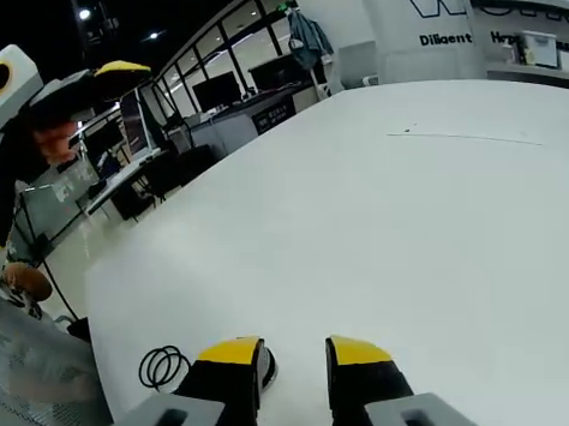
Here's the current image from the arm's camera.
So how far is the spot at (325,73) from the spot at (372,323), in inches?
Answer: about 103.2 inches
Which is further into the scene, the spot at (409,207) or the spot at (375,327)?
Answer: the spot at (409,207)
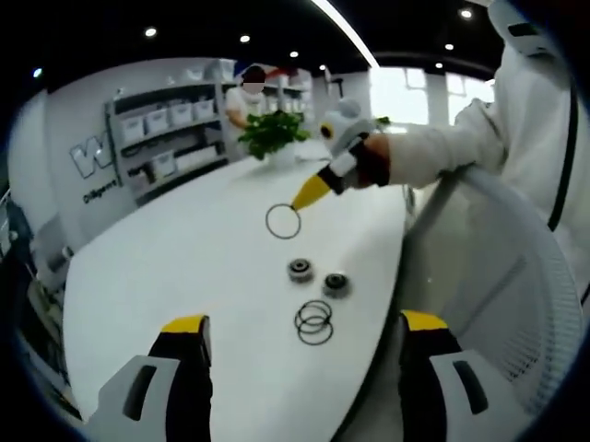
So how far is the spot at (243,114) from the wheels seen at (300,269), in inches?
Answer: about 62.7 inches
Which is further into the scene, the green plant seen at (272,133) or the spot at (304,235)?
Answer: the green plant seen at (272,133)
